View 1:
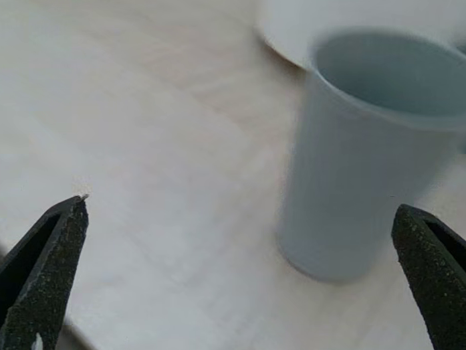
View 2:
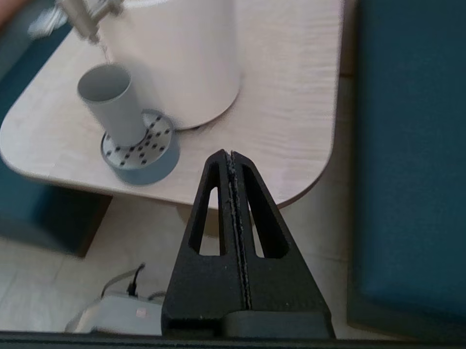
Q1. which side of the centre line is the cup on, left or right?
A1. Left

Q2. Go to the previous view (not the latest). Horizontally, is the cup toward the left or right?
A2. Right

